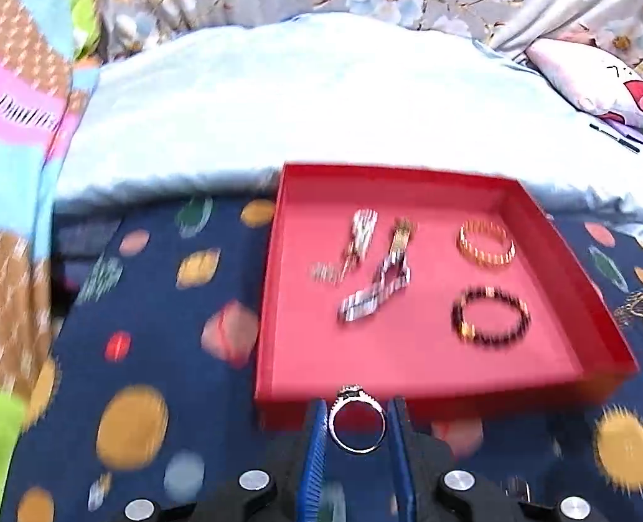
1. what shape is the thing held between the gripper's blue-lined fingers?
it's a round ring shape with an open middle.
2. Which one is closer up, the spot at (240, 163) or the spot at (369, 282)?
the spot at (369, 282)
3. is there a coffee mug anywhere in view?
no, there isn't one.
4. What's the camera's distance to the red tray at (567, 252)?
approximately 27.1 cm
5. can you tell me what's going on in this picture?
a gripper is holding a silver-coloured ring in front of a red tray with bracelets and other jewelry-like pieces, all on a dark blue patterned cloth with a light blue cloth behind.
